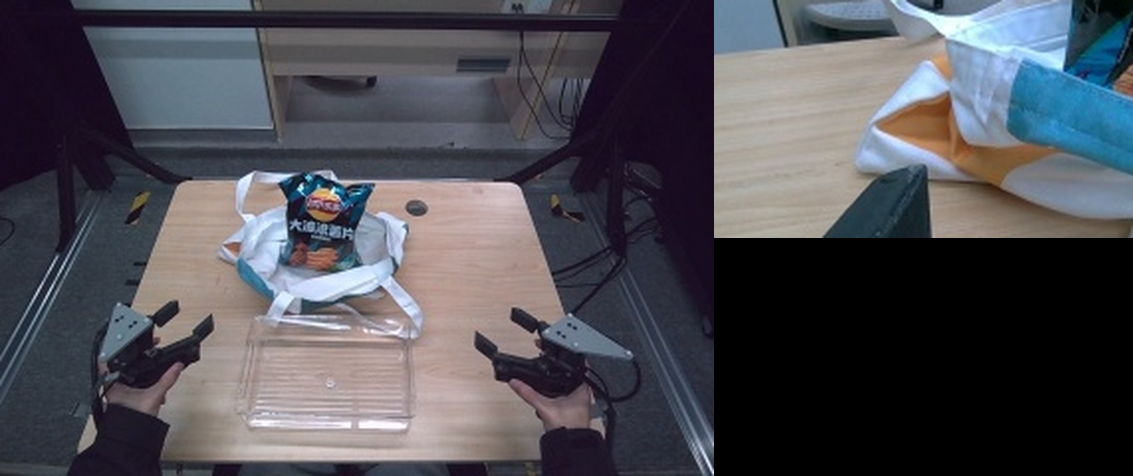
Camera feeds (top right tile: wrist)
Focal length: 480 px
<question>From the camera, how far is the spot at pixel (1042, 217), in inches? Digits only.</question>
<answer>11.1</answer>
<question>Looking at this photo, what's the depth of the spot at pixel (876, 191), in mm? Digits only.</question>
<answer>91</answer>
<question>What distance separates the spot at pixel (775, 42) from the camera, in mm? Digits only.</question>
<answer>1459</answer>
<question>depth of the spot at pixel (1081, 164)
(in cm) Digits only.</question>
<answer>23.8</answer>
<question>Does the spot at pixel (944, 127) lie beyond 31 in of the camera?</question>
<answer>No</answer>
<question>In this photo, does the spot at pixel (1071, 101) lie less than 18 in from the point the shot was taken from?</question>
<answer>Yes</answer>
